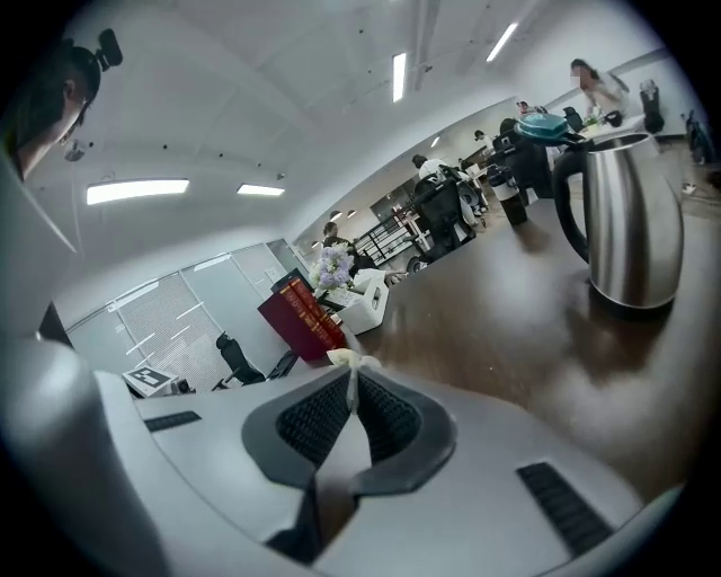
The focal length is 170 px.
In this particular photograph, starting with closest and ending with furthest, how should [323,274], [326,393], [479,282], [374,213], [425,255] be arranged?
[326,393], [479,282], [323,274], [425,255], [374,213]

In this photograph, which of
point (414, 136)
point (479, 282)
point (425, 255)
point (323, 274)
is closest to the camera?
point (479, 282)

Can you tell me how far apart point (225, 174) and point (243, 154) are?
1.677 feet

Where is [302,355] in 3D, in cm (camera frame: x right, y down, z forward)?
(-21.4, 27.6, 61.4)

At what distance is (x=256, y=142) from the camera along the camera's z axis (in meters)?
2.360

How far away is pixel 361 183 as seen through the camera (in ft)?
13.094

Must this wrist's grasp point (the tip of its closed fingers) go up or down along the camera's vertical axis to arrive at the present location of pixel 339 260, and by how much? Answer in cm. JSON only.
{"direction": "up", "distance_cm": 13.0}

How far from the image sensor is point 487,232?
552 mm

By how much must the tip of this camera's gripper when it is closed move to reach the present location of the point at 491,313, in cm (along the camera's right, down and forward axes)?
(26.2, 0.3, 16.5)

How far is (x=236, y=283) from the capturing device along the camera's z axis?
9.177 feet

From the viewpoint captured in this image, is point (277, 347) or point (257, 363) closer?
point (257, 363)

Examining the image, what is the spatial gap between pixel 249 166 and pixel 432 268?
415.7 centimetres

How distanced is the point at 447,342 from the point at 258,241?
14.838 feet

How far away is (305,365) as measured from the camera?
584 mm

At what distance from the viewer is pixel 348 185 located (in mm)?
4025

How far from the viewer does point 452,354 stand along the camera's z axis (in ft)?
0.866

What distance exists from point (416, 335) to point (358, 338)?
0.694 feet

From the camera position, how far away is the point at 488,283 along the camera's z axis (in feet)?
1.131

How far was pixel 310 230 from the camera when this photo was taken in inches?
191.36

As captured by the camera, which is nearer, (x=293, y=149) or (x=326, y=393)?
(x=326, y=393)

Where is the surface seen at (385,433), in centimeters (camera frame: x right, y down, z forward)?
(1.4, 7.6, 7.0)

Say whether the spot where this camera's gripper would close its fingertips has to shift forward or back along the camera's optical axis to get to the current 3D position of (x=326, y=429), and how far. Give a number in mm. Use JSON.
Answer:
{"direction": "back", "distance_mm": 34}

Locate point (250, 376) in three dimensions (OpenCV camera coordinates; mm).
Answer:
(-1352, 1171, 1783)

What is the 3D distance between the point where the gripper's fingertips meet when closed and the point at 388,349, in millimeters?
313

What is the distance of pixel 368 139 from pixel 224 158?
326.5 centimetres

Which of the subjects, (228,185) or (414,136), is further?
(414,136)

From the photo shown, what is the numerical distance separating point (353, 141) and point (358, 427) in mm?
5044
